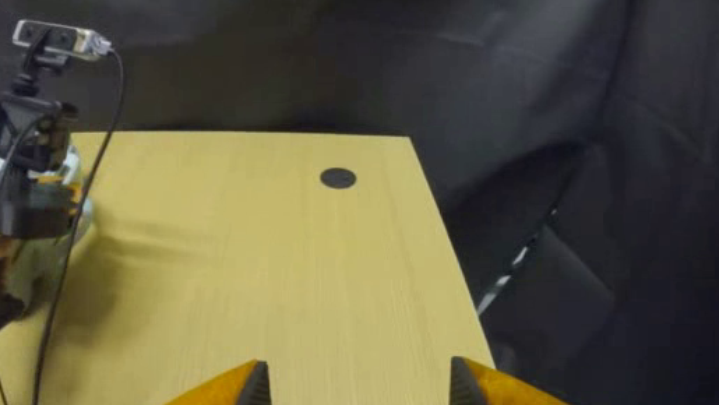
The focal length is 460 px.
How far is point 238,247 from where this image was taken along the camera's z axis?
492mm

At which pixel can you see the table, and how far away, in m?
(275, 275), 0.461 m

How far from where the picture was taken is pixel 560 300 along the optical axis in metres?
0.890

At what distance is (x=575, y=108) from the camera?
738 millimetres

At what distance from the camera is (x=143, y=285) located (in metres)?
0.431

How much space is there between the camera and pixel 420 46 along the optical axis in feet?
2.121

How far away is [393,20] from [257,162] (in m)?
0.317

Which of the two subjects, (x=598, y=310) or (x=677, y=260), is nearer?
(x=677, y=260)

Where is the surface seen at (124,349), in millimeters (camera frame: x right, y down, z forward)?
(-223, 161, 360)

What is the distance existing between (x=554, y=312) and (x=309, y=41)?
81.1 centimetres

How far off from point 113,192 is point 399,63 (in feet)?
1.584

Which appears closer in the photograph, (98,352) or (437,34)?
(98,352)

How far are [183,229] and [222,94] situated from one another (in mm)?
292

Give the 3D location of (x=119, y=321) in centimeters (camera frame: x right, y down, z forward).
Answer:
(-24.1, 13.8, 38.6)

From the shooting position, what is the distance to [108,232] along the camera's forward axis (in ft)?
1.619

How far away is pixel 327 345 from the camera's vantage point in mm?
391

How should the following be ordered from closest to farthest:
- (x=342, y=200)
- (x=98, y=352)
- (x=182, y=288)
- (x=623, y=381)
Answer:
(x=98, y=352) < (x=182, y=288) < (x=342, y=200) < (x=623, y=381)

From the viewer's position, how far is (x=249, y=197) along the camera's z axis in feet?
1.875
